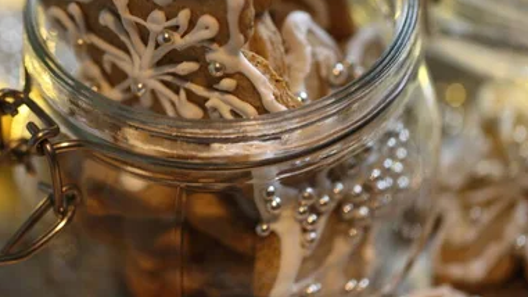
Question: At what distance from the camera does the jar rim appear? Answer in a sentence.
Answer: It's roughly 320mm from the lens.

Question: Now find how far the gingerbread cookie located at (158, 29) is from the jar rim located at (261, 125). Answer in a sentence.
Answer: My estimate is 32mm.

Question: Estimate depth: the gingerbread cookie located at (158, 29). Tell me briefly.
Answer: 322mm from the camera.

